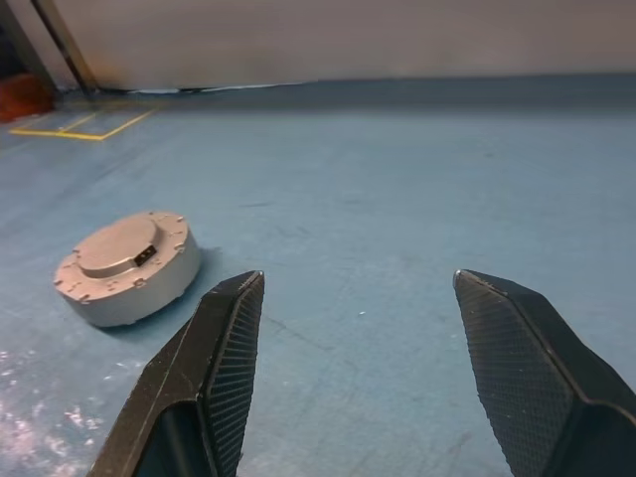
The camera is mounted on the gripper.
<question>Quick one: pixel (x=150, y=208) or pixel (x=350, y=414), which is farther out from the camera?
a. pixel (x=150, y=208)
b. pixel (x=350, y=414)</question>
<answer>a. pixel (x=150, y=208)</answer>
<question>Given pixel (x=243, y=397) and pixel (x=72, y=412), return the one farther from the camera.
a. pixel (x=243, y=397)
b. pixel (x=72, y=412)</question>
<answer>b. pixel (x=72, y=412)</answer>
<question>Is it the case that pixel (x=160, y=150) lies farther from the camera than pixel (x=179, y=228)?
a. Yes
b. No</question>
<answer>a. Yes</answer>
